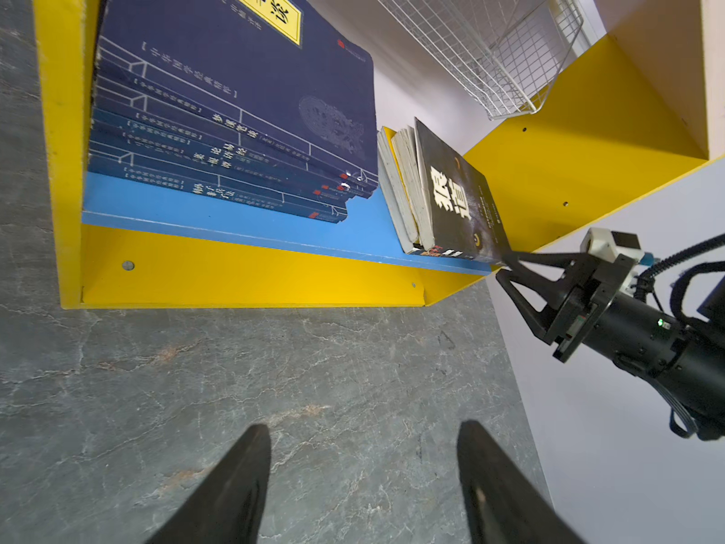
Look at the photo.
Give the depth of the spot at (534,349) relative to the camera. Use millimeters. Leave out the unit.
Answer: 689
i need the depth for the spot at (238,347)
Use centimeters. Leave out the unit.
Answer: 33.5
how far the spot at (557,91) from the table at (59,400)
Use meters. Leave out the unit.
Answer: 0.645
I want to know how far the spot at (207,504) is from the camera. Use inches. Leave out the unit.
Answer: 2.5
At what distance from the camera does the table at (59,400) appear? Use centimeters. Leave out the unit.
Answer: 23.4
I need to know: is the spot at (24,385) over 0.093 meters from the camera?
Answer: Yes
